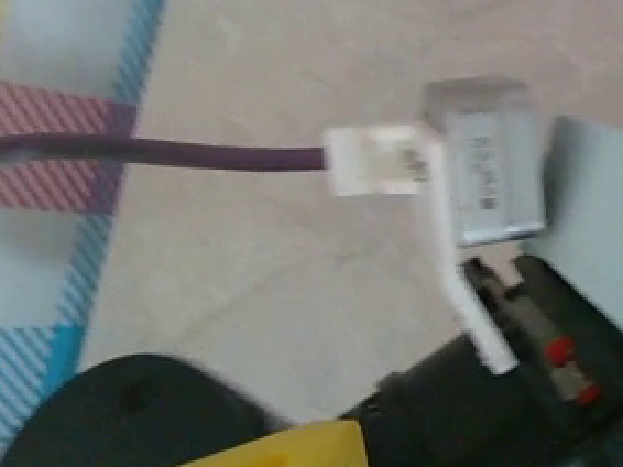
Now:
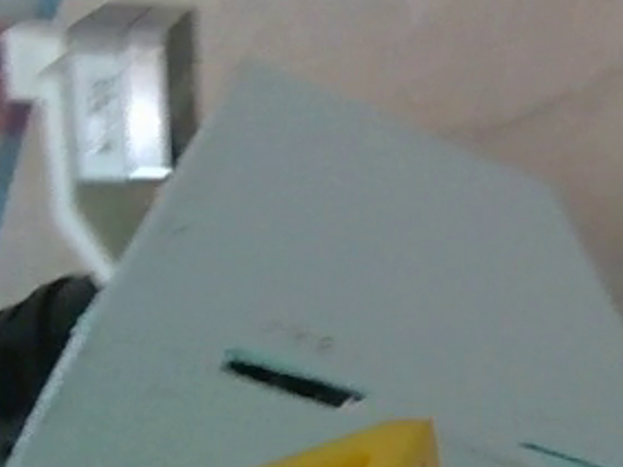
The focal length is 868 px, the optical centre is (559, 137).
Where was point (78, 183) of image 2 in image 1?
moved
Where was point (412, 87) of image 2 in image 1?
hidden
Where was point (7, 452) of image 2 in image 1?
out of view
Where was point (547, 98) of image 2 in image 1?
out of view
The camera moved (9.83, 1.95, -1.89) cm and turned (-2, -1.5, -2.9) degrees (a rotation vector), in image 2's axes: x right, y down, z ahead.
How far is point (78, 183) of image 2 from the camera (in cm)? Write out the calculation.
Match in image 1: it moved, so can't triangulate
Depth by eye ≈ 21.7 cm
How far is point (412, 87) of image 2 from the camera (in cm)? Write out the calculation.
Match in image 1: hidden, so can't triangulate
Depth by eye ≈ 43.0 cm
